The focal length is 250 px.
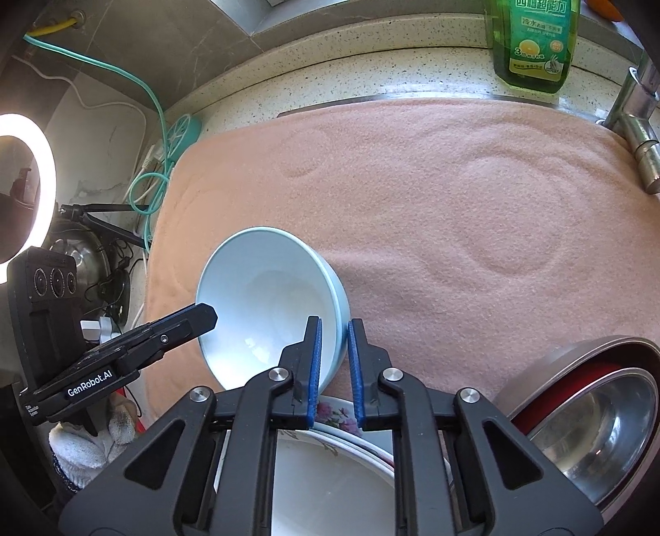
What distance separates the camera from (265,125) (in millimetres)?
256

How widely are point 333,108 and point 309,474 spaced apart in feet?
1.045

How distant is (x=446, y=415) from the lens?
0.062 meters

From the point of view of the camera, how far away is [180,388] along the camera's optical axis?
252 mm

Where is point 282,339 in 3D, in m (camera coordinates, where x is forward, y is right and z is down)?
(0.170, -0.034, 0.056)

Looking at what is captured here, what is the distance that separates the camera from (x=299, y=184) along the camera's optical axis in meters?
0.213

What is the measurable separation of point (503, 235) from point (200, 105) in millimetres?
558

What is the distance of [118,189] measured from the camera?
0.399 m

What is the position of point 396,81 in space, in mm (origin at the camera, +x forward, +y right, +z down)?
(230, 73, -203)

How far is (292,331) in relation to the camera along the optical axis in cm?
16.8

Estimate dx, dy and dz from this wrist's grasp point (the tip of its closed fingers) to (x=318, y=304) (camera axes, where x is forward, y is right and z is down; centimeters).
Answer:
(2.6, -0.9, -0.9)

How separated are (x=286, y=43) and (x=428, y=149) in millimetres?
280

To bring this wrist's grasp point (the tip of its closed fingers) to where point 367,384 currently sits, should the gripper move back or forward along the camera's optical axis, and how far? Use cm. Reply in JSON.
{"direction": "back", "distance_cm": 5.4}

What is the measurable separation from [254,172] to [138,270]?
37.5 centimetres

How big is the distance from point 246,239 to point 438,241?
12.3cm

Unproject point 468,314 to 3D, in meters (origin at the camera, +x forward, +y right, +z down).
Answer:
(0.138, 0.084, 0.034)

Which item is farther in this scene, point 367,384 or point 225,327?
point 225,327

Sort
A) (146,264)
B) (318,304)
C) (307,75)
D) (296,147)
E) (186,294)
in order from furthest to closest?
(146,264) → (307,75) → (186,294) → (296,147) → (318,304)

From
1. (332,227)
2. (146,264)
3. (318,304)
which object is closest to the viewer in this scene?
(318,304)

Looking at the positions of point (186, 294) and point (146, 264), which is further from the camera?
point (146, 264)

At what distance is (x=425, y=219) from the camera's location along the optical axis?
161 mm

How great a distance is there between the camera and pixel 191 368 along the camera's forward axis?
0.244 metres

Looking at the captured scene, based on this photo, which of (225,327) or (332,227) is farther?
(332,227)

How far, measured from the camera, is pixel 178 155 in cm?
38.0

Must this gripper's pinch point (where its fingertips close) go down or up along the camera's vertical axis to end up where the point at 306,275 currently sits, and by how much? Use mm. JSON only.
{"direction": "up", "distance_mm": 27}

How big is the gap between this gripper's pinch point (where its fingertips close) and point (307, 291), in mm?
38

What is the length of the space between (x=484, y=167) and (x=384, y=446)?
0.198 metres
